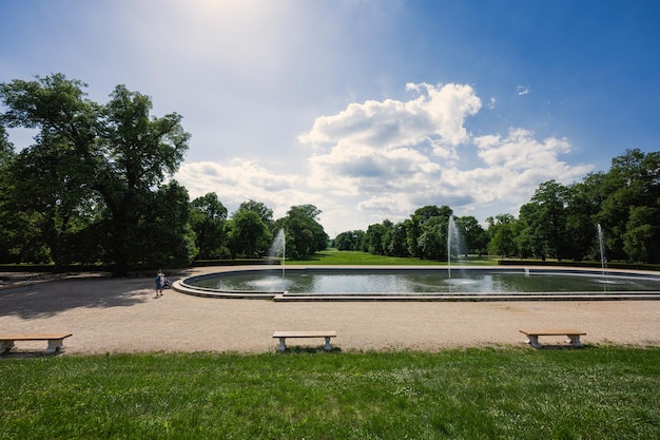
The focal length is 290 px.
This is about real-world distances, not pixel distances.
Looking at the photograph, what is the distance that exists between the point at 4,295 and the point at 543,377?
21741 mm

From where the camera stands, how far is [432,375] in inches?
204

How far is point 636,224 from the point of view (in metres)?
30.3

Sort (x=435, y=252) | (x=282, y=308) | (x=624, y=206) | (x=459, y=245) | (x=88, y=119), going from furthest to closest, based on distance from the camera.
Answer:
(x=459, y=245)
(x=435, y=252)
(x=624, y=206)
(x=88, y=119)
(x=282, y=308)

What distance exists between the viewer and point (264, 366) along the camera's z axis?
5.62m

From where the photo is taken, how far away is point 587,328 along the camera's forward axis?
8867 millimetres

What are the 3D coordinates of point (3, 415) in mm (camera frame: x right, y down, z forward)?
(-4231, 2529, 3736)

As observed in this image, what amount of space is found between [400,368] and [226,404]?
317 cm

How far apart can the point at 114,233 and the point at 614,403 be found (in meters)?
26.5

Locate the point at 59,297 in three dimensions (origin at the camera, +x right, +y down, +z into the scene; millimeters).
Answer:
(-12824, 3650, 13664)

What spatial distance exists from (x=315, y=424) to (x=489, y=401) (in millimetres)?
2578

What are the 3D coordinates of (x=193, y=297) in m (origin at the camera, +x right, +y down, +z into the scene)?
(-6.63, 3.74, 13.99)

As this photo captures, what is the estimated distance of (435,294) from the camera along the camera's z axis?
1302cm

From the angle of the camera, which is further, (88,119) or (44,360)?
(88,119)

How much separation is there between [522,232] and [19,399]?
169 ft

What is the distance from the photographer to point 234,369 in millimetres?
5445

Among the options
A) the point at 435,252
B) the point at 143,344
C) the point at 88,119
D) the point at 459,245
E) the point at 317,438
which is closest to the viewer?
the point at 317,438

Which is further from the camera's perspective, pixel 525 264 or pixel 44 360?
pixel 525 264

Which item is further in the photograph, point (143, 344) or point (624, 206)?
point (624, 206)

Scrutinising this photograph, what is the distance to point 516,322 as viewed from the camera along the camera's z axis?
952 centimetres

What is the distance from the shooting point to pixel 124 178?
900 inches

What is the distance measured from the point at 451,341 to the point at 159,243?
21668mm

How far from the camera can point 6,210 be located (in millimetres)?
20000
